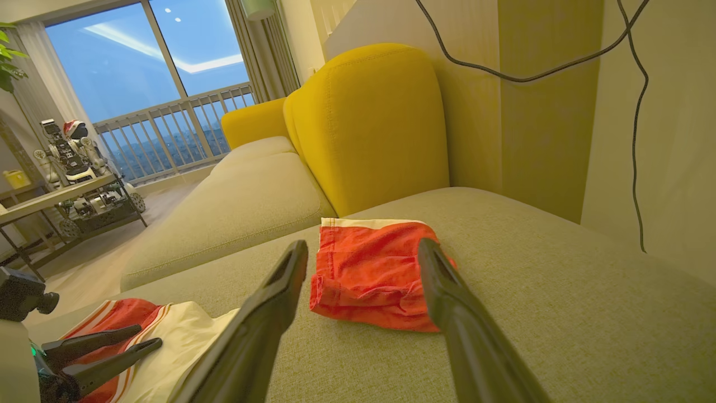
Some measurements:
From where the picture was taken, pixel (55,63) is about 2.59 meters away.
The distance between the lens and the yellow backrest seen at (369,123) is 0.59 meters.
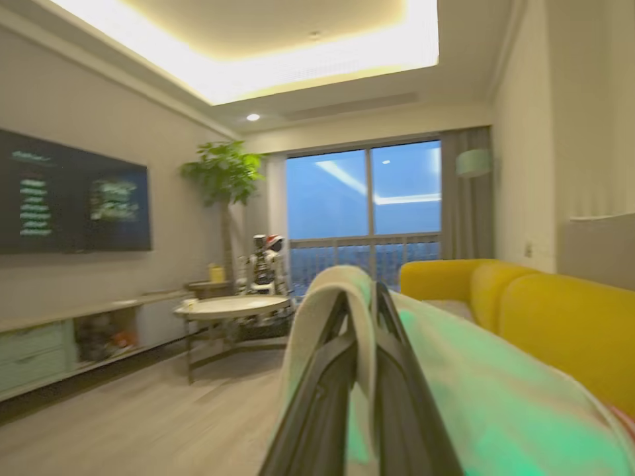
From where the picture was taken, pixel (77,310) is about 2.17 meters away.
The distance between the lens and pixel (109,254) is 2.51 meters.
